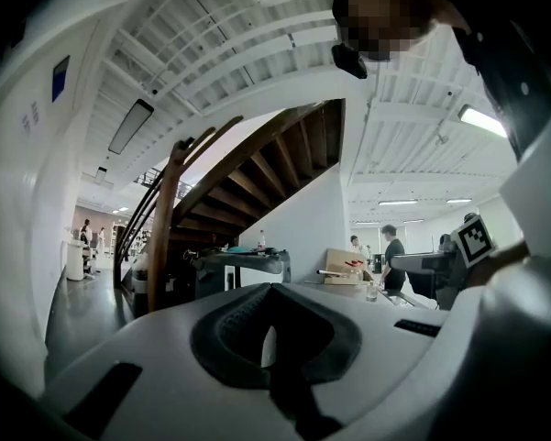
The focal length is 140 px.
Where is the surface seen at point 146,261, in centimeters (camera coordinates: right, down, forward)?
(-149.3, 49.8, 121.2)

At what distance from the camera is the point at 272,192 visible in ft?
6.590

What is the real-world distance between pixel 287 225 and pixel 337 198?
0.909 m

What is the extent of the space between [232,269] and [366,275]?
5.419 ft

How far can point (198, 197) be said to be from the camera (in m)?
1.185

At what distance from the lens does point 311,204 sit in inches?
84.40

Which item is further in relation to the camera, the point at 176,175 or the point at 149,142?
the point at 149,142

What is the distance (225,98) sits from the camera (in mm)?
1017

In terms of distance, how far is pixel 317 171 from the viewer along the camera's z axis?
211.6 centimetres

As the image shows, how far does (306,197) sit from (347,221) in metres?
0.866

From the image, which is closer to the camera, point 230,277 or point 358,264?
point 230,277

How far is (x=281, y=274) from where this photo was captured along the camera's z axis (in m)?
1.031

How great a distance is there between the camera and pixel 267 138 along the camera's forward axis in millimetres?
1052

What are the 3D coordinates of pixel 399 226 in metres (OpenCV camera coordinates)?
(5.207, 0.315, 4.726)

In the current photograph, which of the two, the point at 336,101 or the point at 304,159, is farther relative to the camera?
the point at 304,159

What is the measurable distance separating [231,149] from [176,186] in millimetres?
789

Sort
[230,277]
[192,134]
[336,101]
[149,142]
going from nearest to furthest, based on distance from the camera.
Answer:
1. [230,277]
2. [336,101]
3. [192,134]
4. [149,142]

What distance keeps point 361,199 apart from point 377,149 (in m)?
2.451

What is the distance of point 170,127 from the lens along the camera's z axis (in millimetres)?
1362

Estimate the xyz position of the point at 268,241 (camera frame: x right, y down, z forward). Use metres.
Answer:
(-0.119, 0.345, 2.229)

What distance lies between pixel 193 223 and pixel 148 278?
2.628 ft

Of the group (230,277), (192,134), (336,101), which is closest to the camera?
(230,277)

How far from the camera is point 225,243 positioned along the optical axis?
2377 mm
